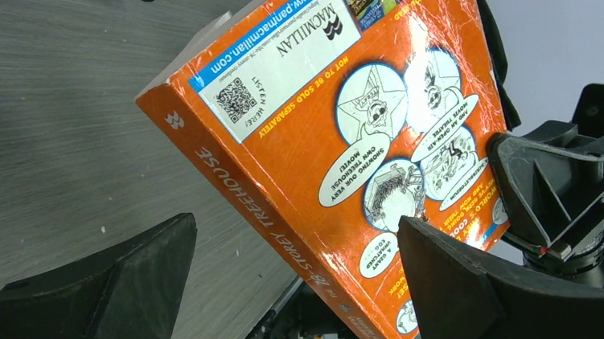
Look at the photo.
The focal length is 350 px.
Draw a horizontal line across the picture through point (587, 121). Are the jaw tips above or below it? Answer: below
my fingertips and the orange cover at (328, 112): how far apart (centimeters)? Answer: approximately 4.9 cm
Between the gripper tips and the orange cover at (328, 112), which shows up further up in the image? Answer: the orange cover at (328, 112)
